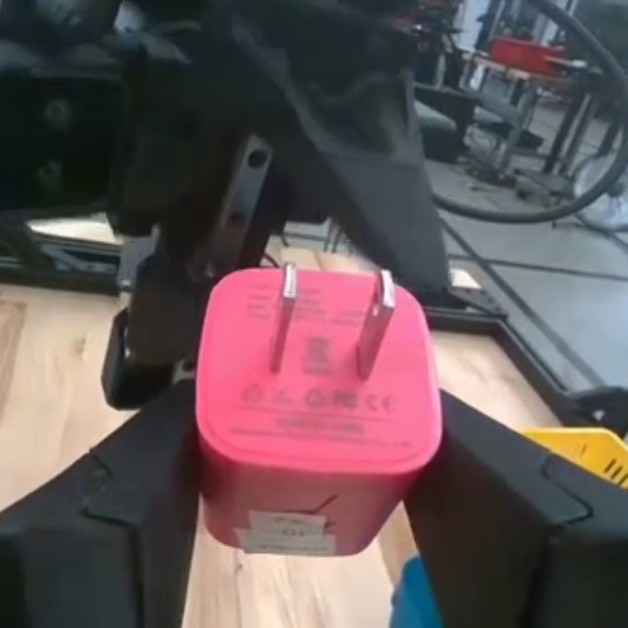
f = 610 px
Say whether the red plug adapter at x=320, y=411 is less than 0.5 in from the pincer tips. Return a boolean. false
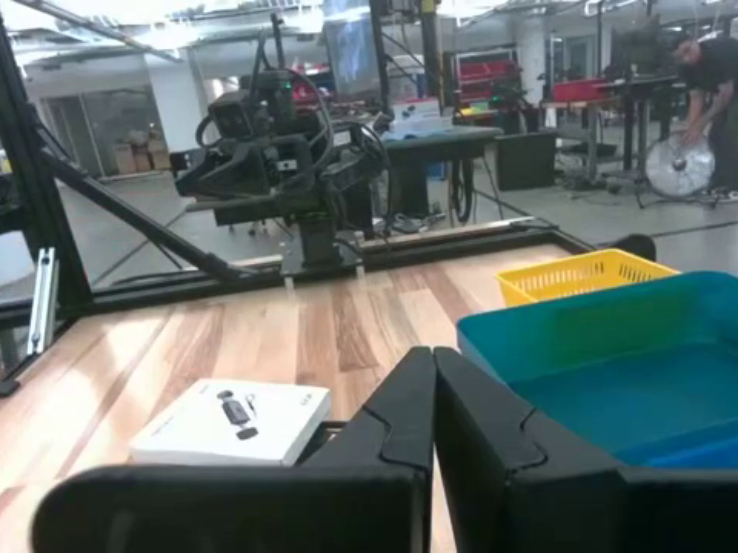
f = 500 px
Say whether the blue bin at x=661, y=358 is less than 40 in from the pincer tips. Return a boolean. true
